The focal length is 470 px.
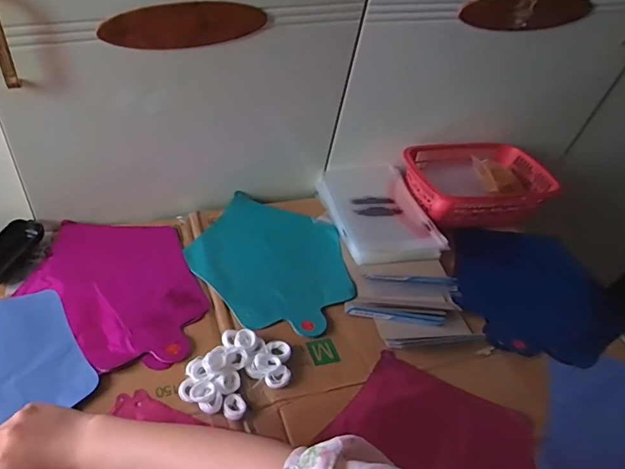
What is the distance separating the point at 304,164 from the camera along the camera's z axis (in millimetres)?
789

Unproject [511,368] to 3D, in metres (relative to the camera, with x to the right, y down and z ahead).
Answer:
(0.239, 0.168, 0.627)

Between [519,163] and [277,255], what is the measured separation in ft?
1.615

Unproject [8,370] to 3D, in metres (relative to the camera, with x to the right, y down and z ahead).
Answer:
(-0.348, 0.155, 0.472)

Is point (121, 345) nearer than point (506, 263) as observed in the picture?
Yes

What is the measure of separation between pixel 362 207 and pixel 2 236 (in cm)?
53.2

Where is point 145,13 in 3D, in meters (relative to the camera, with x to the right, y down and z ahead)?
(-0.191, -0.250, 0.511)

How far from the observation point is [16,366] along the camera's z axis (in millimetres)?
478

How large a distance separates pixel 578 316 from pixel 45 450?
92.8 centimetres

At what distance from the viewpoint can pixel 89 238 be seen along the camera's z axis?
2.089 feet

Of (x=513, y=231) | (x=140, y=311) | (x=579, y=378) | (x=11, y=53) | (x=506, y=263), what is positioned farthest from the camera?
(x=506, y=263)

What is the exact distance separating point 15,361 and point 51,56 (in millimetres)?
350

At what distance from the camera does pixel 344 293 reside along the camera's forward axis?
0.653m

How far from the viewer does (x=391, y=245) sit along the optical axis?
0.721m

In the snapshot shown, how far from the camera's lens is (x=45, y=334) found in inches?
20.13

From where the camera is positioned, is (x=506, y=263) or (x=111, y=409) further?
(x=506, y=263)

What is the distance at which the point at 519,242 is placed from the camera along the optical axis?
0.926m

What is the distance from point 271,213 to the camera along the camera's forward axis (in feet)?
2.495

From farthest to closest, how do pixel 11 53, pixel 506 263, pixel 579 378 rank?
pixel 506 263
pixel 579 378
pixel 11 53

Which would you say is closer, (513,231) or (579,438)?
(579,438)

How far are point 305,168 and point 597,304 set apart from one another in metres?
0.562

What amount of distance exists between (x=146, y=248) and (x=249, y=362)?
242 millimetres

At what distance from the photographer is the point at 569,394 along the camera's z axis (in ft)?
2.027
